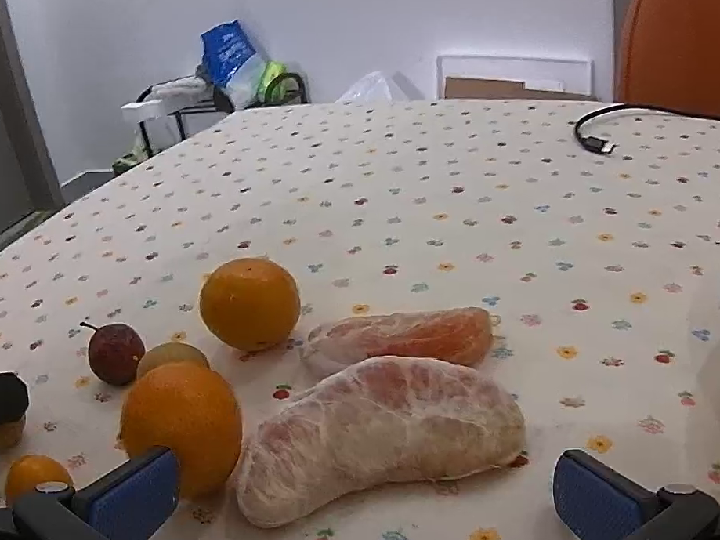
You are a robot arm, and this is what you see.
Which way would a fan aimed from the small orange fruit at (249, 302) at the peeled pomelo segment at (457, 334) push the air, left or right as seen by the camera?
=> Right.
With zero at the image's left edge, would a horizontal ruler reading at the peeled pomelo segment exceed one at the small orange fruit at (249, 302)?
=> Yes.
